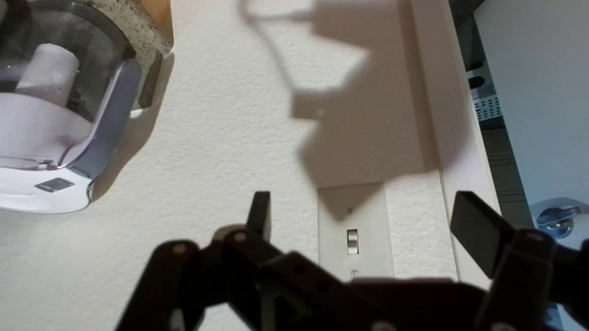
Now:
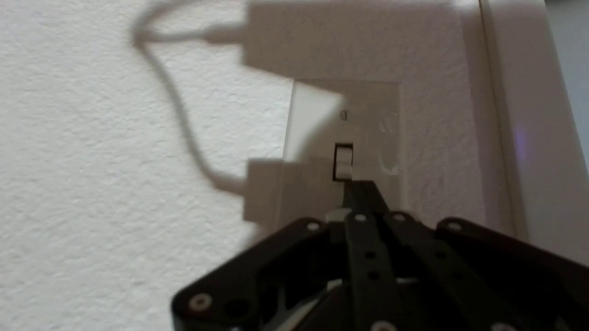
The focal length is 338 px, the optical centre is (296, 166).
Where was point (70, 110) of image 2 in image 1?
[193, 226]
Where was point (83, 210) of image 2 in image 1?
hidden
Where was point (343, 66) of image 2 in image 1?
[346, 175]
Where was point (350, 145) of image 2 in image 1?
[356, 230]
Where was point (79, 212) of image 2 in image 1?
hidden
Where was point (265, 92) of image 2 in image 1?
[301, 200]
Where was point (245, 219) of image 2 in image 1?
hidden
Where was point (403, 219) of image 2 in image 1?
on the gripper
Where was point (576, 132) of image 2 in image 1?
[491, 204]
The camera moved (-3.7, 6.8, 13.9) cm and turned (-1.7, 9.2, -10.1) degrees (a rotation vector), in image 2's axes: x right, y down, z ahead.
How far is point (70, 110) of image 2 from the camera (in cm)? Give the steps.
Match in image 1: (193, 226)
Lens distortion: small
Corrected for the turn = (193, 226) rotated by (1.7, -9.2, 10.1) degrees = (122, 194)
Disparity in y = 194 − 110 = 84 px
Pixels from centre = 194 − 166 = 28 px
Depth = (focal length × move down − pixels from centre × move ahead) ÷ disparity = (338 × 6.8 − 28 × 13.9) ÷ 84 = (2298.4 − 389.2) ÷ 84 = 1909.2 ÷ 84 = 22.7 cm
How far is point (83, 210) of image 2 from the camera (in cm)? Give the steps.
Match in image 1: hidden, so can't triangulate
Estimated depth ≈ 19.3 cm
